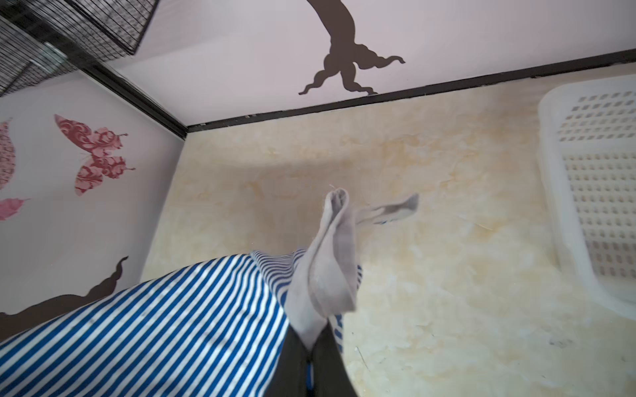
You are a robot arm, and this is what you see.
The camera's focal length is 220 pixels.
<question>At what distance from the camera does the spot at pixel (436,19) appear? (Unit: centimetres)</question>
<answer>About 40.0 centimetres</answer>
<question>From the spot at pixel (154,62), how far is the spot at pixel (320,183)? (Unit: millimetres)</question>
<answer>About 498 millimetres</answer>
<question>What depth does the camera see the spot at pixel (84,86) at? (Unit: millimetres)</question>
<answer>About 550 millimetres</answer>
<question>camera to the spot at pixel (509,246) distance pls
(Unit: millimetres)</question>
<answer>About 343 millimetres</answer>
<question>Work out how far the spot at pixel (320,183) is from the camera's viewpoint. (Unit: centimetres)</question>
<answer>About 49.9 centimetres</answer>
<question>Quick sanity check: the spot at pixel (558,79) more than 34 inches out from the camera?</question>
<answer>No</answer>
